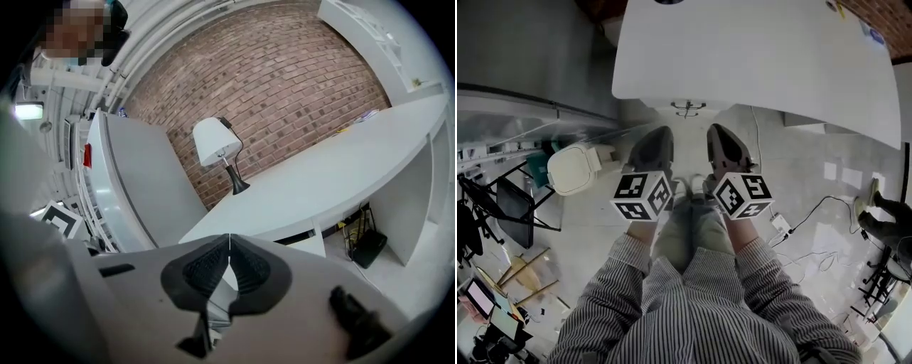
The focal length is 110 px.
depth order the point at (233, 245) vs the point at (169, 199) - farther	The point at (169, 199).
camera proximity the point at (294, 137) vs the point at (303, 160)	The point at (303, 160).
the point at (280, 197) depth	24.7 centimeters.
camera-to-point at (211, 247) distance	7.8 centimeters.
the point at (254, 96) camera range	67.0 centimeters.
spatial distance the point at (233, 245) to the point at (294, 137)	81.3 centimeters.
